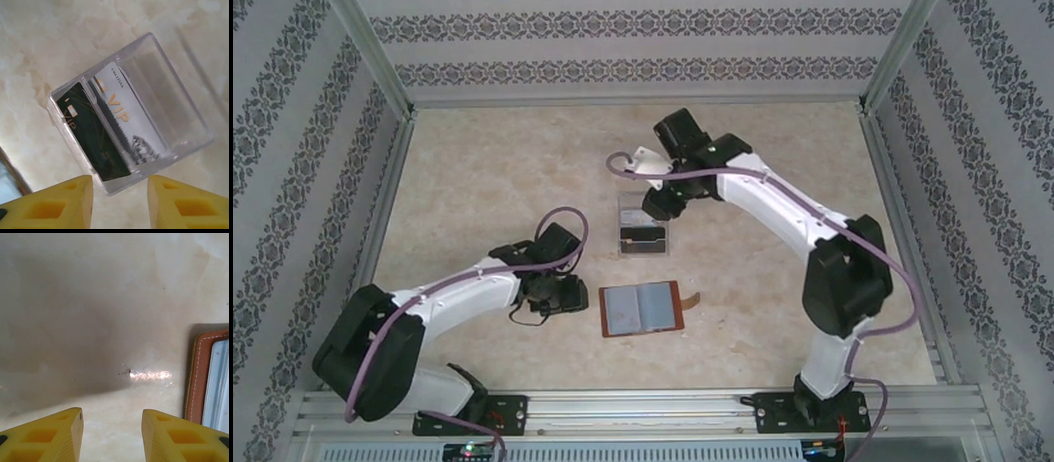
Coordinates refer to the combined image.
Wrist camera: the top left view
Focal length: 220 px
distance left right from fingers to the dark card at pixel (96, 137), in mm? 21 millimeters to the left
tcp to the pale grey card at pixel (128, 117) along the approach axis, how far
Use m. 0.095 meters
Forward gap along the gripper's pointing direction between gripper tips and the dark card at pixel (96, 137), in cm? 9.6 centimeters
